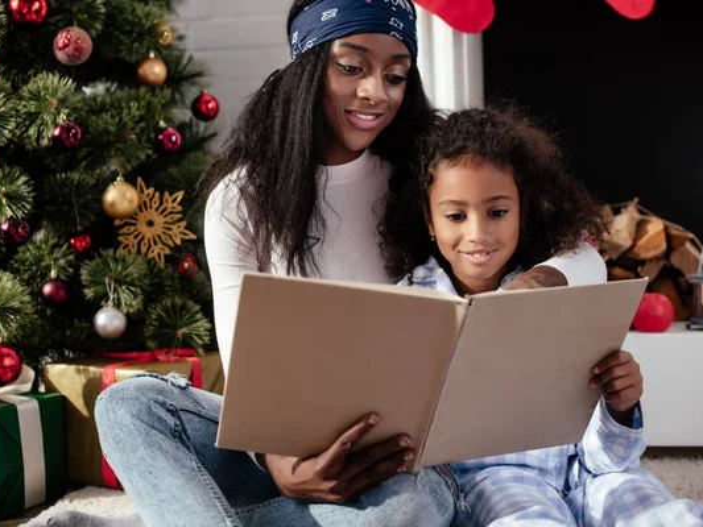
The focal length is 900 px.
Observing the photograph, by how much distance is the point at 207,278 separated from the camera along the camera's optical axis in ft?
7.07

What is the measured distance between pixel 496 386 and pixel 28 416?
42.7 inches

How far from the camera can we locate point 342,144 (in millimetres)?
1552

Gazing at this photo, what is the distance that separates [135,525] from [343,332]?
2.40 ft

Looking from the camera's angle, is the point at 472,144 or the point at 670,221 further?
the point at 670,221

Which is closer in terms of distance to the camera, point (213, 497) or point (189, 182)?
point (213, 497)

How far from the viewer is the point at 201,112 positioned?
2.15m

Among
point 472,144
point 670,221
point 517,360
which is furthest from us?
point 670,221

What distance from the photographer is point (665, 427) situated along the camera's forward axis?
2104 mm

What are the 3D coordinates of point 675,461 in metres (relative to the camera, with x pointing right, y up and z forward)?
(0.74, -0.45, 2.07)

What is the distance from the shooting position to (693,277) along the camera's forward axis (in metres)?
2.18

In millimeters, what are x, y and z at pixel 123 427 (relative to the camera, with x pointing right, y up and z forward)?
(-294, -211, 1158)

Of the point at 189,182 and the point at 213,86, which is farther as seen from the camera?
the point at 213,86

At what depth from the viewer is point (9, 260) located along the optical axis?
6.59 feet

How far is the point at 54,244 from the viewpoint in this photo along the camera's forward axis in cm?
197

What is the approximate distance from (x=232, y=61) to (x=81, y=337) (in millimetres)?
919

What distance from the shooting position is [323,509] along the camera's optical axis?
1.14m

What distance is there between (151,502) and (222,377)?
866 mm

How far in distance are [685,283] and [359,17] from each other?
4.36 ft

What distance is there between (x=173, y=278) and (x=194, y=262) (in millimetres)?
81

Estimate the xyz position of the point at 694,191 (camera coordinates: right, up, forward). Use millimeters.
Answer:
(909, 191, 2407)

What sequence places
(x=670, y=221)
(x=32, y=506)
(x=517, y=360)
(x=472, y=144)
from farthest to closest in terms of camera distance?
(x=670, y=221) > (x=32, y=506) > (x=472, y=144) > (x=517, y=360)

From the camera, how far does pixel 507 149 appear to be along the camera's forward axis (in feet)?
4.54
